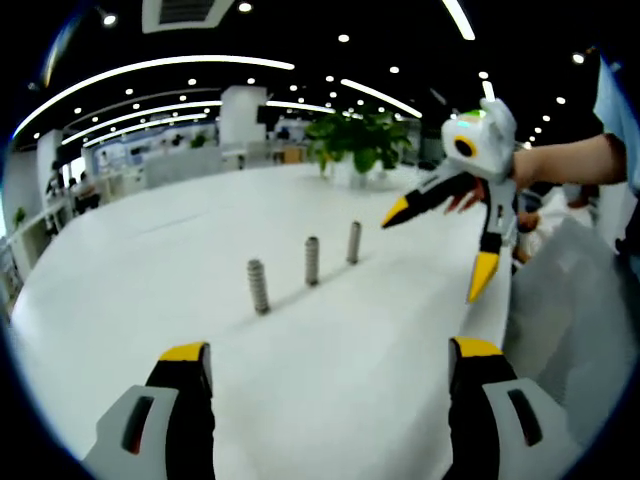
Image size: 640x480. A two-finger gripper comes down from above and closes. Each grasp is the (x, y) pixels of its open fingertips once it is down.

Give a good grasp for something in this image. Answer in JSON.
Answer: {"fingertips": [[247, 300], [270, 280]]}

